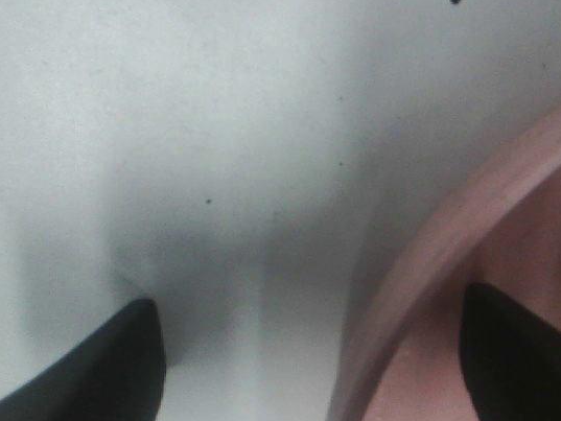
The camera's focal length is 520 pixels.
Seen from the camera, the plate near (436,246) lies at a depth of 112 mm.
Measured in 3D, the distance from the plate near (436,246) to the spot at (284,309) is 37 mm.
The spot at (87,276) lies at a distance from the spot at (72,54) of about 47 mm.
Of the spot at (72,54) and the spot at (284,309), the shallower in depth is the spot at (72,54).
Seen from the camera, the spot at (215,321) lies at a depth of 121 mm.
Between the spot at (215,321) and the spot at (255,255), the distance is 19 mm.
The distance from the camera to the spot at (440,106) is 106 mm.
